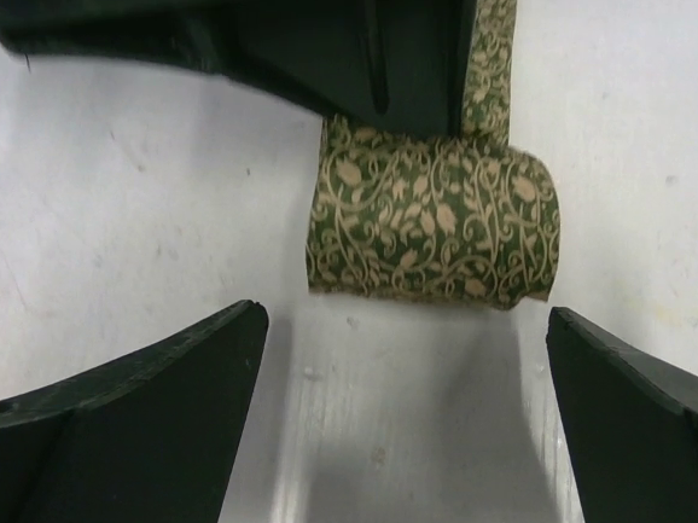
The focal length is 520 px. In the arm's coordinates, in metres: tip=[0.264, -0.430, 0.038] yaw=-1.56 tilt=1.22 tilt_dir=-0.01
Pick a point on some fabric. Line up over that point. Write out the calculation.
Fabric: pixel (436, 208)
Going straight down, the gripper lands at: (401, 332)
Offset right in the picture ≈ 0.007 m
Offset up in the picture ≈ 0.023 m
Picture right, in the arm's axes = (cos(yaw), sin(yaw)) = (cos(-1.56), sin(-1.56)) = (0.011, -1.000)
Picture up, in the arm's axes = (-sin(yaw), cos(yaw)) = (1.000, 0.011)
Move = offset right × picture right + offset up × picture up = 0.007 × (0.011, -1.000) + 0.023 × (1.000, 0.011) = (0.023, -0.007) m
Target = tip + move = (0.264, -0.430) + (0.023, -0.007) = (0.287, -0.437) m
Distance to move = √(0.023² + (-0.007)²) = 0.024 m
Lined up already (within 0.02 m)? 0.024 ≥ 0.02, so no
